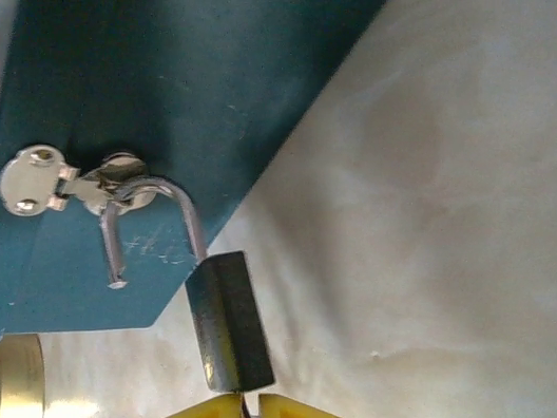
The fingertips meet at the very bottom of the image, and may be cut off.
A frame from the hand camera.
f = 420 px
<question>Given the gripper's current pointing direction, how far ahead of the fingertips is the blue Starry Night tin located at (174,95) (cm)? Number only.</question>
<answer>3.5</answer>
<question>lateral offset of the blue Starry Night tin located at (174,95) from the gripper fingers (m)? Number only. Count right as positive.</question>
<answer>-0.018</answer>
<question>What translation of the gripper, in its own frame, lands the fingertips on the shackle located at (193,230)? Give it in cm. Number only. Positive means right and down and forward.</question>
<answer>-1.5, -3.1, 3.4</answer>
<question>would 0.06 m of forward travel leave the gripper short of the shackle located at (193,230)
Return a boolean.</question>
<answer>False</answer>
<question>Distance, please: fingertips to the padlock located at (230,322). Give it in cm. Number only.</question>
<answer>2.4</answer>
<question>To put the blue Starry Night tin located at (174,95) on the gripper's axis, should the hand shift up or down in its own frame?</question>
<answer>up</answer>
